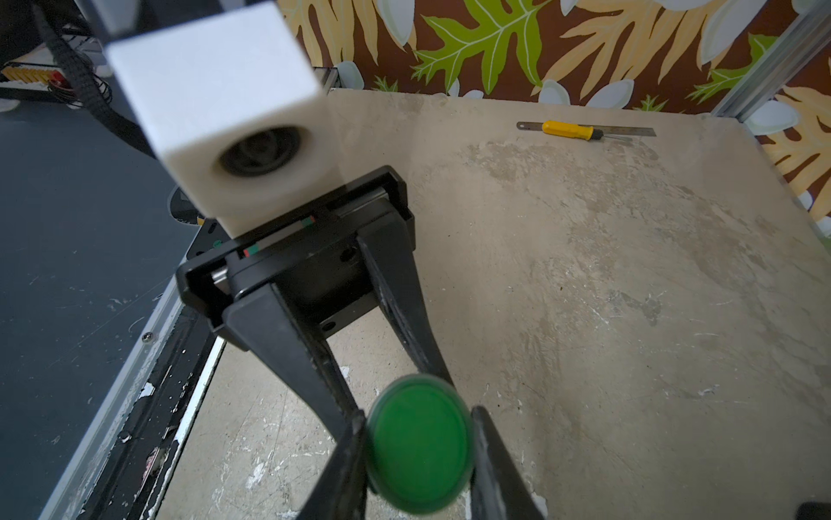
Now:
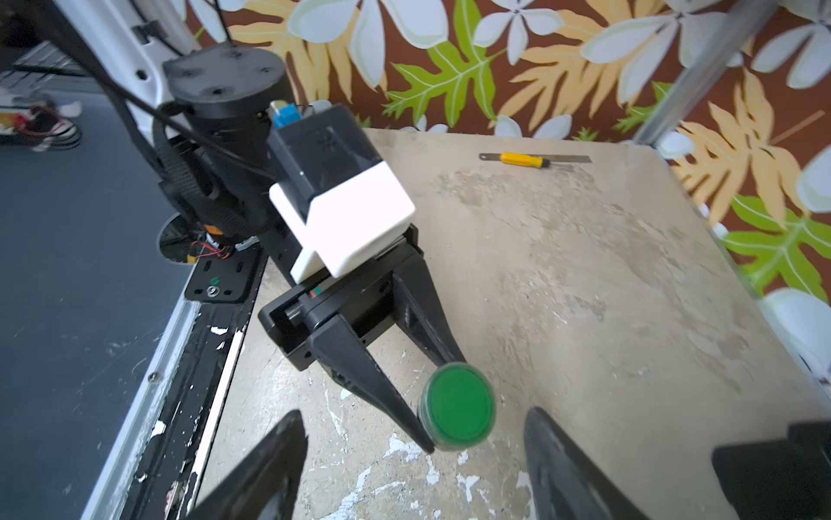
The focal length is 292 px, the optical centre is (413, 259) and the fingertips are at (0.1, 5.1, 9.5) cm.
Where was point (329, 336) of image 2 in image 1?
[251, 312]
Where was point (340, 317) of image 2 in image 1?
[272, 288]
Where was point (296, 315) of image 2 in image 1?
[224, 279]
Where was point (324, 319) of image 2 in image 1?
[249, 288]
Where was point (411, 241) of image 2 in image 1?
[397, 200]
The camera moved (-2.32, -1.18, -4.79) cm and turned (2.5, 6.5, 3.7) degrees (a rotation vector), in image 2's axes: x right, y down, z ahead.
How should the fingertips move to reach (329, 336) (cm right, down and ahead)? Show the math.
Same point in image 1: (251, 312)
Lens distortion: small
With the camera's turn undone = (251, 312) rotated by (-2.5, -6.5, -3.7) degrees = (207, 342)
Disparity in x = 207 - 329 = -122 px
Pixels from centre = 207 - 413 = -206 px
Depth = (focal length * move right - pixels from centre * move ahead) / disparity = (292 * (-2.32) - (-206) * (-4.79)) / (-122) = (-677.44 - 986.74) / (-122) = -1664.18 / (-122) = 13.6 cm
Right of the camera: about -3.9 cm
Down from the camera: about 3.4 cm
From the fingertips = (right, down, depth) - fingertips = (-3.9, 3.4, 13.6) - (0.1, 5.1, 9.5) = (-4.0, -1.7, 4.1) cm
If I closed now, would that point be between the fingertips? no
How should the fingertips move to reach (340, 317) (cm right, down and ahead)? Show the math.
Same point in image 1: (272, 288)
Lens distortion: small
With the camera's turn undone = (272, 288) rotated by (-2.5, -6.5, -3.7) degrees = (230, 314)
Disparity in x = 230 - 340 = -110 px
Pixels from centre = 230 - 413 = -183 px
Depth = (focal length * move right - pixels from centre * move ahead) / disparity = (292 * (-2.32) - (-183) * (-4.79)) / (-110) = (-677.44 - 876.57) / (-110) = -1554.01 / (-110) = 14.1 cm
Right of the camera: about -3.5 cm
Down from the camera: about 2.6 cm
From the fingertips = (right, down, depth) - fingertips = (-3.5, 2.6, 14.1) - (0.1, 5.1, 9.5) = (-3.6, -2.5, 4.6) cm
If I closed now, would that point be between the fingertips? no
